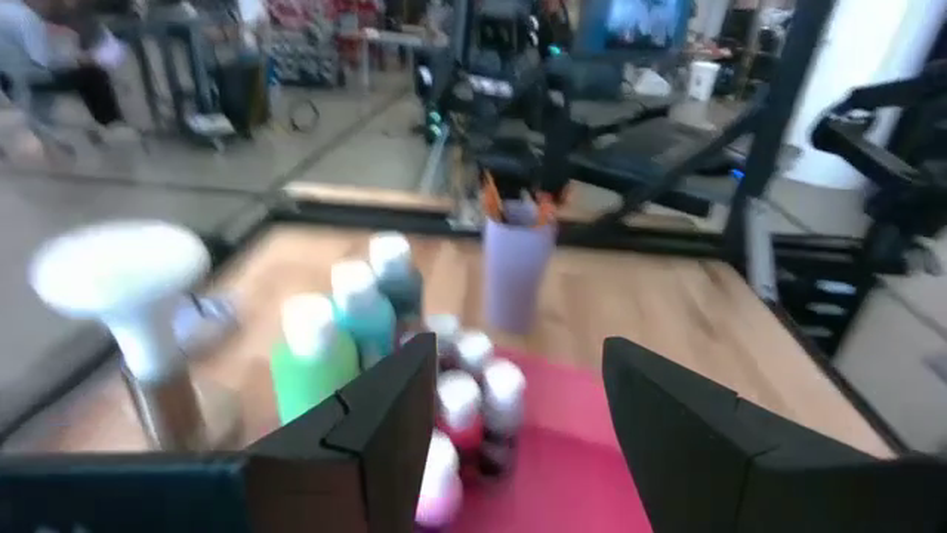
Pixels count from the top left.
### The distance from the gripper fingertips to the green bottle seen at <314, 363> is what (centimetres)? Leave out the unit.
19.4

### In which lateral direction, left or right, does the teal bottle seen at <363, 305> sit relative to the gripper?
left

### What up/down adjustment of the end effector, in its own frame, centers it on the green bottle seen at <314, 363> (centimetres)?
8.6 down

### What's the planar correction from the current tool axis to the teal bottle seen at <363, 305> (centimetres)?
8.6 left; 7.3 down

